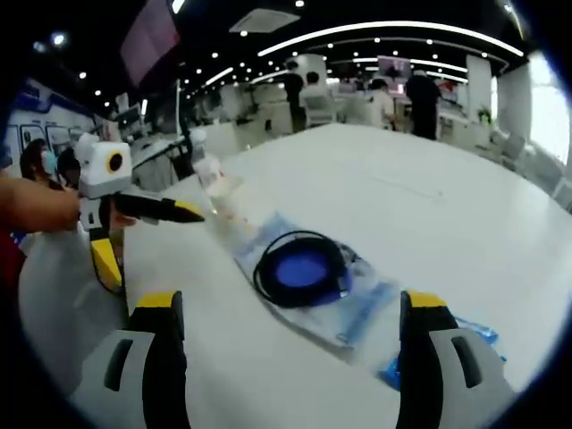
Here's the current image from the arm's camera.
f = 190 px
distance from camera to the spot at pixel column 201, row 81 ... 161 inches
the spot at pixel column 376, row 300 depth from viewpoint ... 7 inches
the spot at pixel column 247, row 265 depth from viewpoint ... 10 inches
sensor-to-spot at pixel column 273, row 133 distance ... 188 inches
